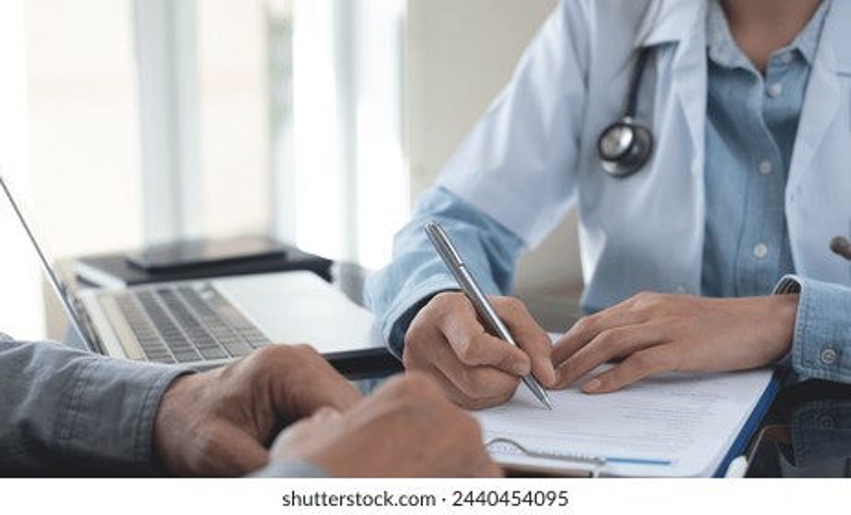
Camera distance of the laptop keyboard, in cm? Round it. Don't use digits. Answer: One hundred twenty-nine centimetres
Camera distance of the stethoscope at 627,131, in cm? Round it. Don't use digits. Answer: One hundred forty-six centimetres
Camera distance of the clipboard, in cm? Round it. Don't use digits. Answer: One hundred two centimetres
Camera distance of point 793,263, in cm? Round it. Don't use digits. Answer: One hundred thirty-seven centimetres
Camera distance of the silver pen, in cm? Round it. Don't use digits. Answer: One hundred ten centimetres
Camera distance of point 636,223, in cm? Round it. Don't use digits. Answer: One hundred forty-six centimetres
